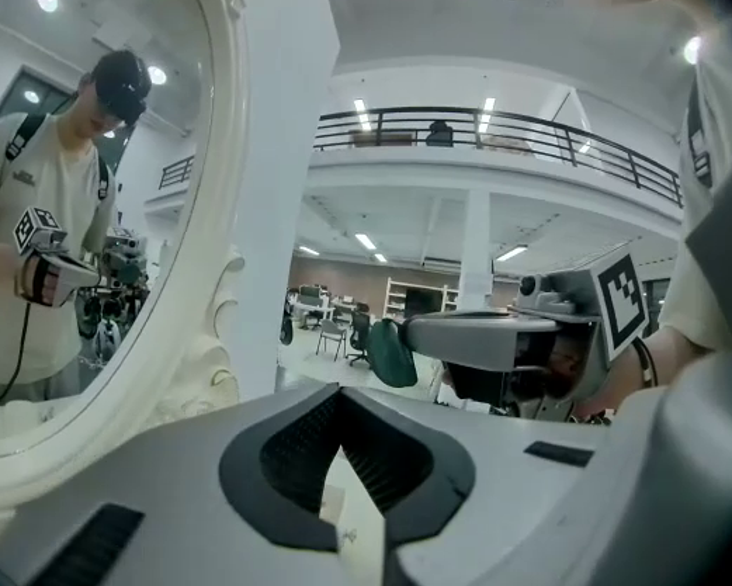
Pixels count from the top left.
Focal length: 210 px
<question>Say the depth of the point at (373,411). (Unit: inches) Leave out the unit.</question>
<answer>3</answer>
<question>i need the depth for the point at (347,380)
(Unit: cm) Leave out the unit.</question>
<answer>305</answer>
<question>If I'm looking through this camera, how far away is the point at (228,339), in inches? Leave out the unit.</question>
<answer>11</answer>
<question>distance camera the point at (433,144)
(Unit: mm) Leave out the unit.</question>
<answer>2428</answer>
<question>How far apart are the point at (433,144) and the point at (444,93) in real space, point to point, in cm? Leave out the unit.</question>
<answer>215</answer>
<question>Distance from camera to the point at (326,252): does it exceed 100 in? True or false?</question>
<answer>True</answer>
